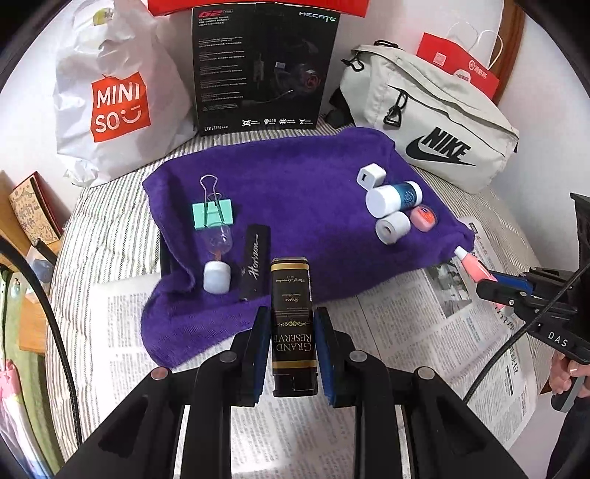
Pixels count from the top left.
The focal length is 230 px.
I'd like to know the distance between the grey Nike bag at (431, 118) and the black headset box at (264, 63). 0.278 m.
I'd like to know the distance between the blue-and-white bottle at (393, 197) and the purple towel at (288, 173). 0.137 m.
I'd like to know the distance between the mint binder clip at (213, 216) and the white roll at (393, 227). 0.189 m.
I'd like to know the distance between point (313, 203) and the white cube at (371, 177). 0.088 m.
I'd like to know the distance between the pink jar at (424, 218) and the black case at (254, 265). 0.212 m.
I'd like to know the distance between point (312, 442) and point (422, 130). 0.432 m.
